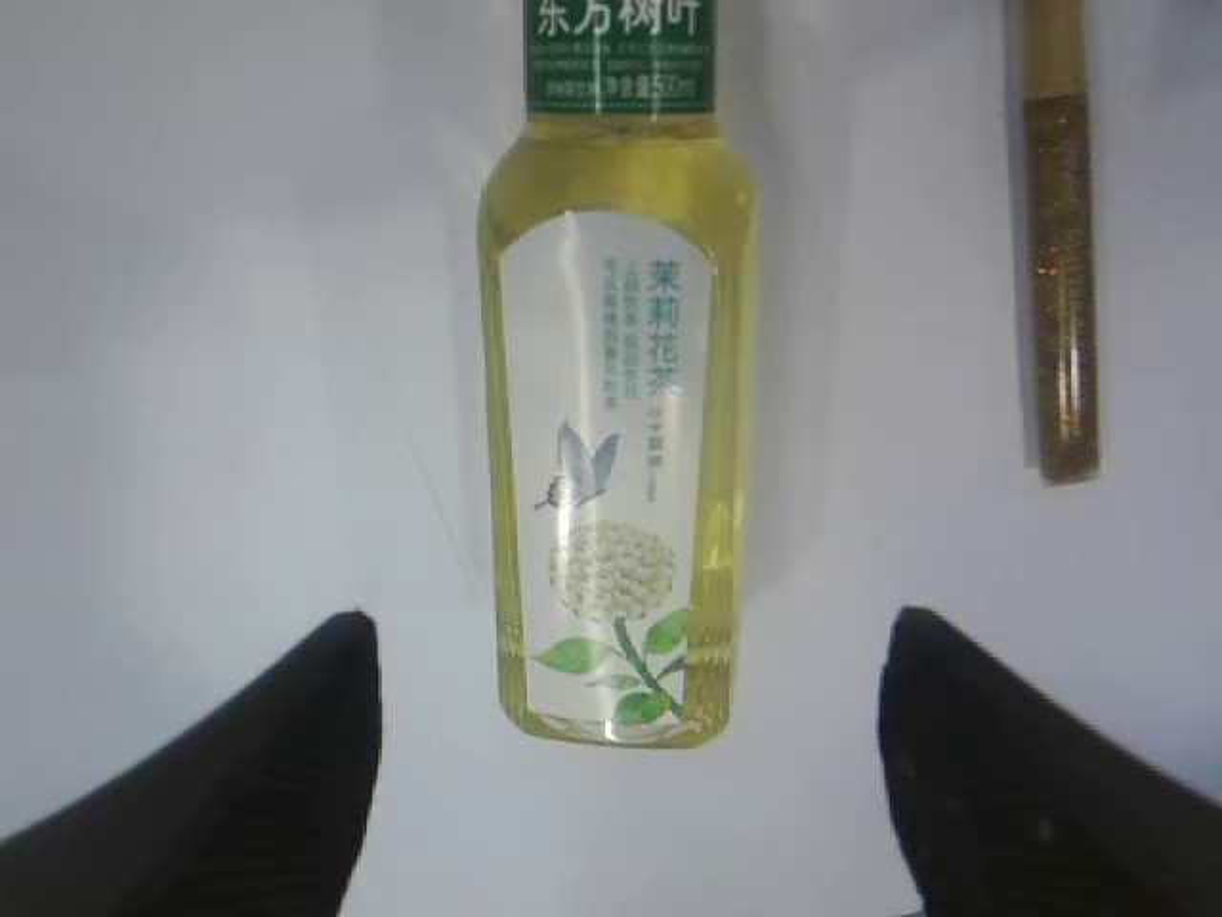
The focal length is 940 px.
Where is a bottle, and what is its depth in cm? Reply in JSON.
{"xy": [617, 211], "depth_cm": 18.4}
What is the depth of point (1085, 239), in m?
0.23
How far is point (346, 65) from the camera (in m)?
0.24
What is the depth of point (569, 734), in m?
0.22
